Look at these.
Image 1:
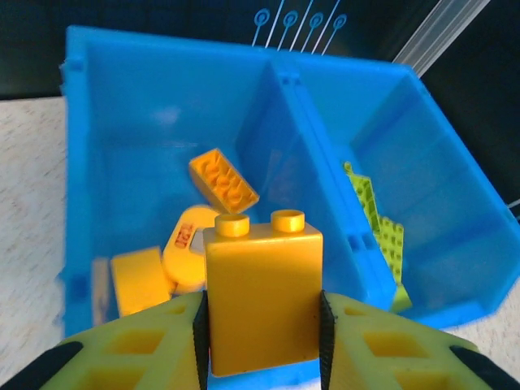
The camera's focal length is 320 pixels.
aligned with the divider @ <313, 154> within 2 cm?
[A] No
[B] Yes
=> [A] No
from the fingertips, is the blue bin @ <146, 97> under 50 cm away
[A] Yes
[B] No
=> [A] Yes
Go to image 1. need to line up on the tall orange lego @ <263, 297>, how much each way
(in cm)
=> 0.0 cm left; 0.8 cm up.
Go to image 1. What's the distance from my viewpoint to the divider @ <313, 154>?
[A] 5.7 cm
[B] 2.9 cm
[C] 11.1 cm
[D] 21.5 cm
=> [D] 21.5 cm
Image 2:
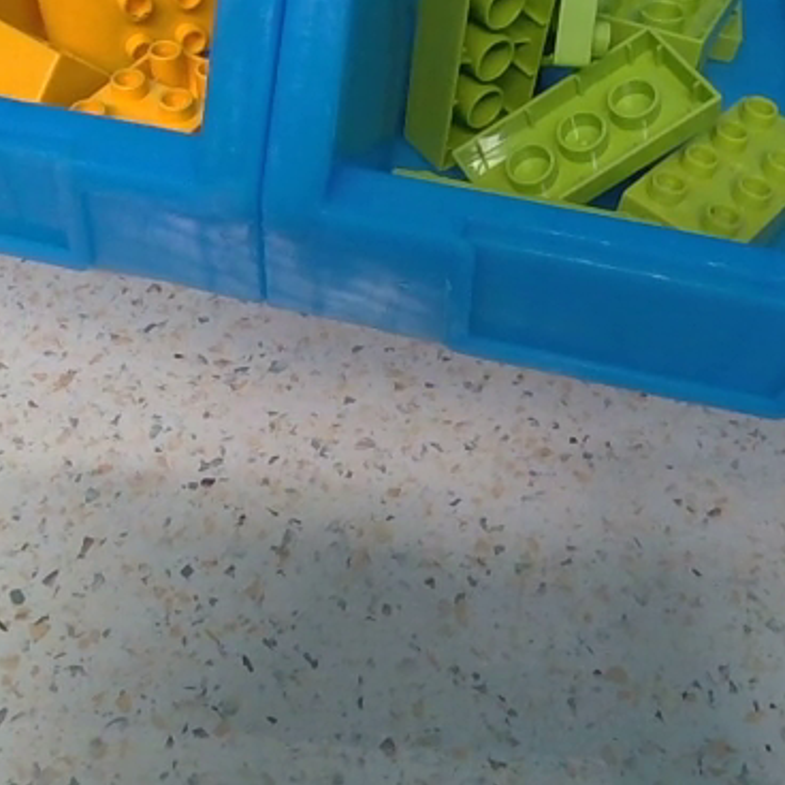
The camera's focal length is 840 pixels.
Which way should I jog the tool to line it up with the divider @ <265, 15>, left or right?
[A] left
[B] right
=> [A] left
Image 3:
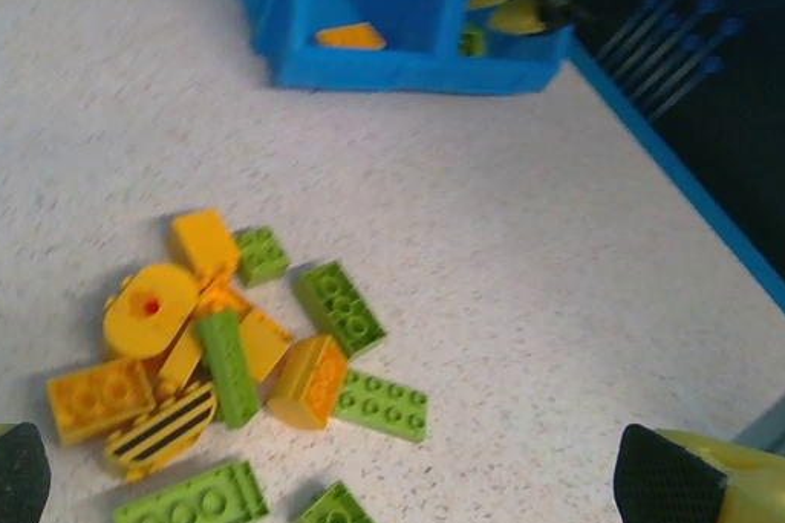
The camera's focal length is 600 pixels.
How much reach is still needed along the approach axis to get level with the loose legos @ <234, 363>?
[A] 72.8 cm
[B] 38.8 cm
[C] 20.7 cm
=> [C] 20.7 cm
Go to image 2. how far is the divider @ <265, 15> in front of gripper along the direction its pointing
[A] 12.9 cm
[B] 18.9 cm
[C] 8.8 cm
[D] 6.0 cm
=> [C] 8.8 cm
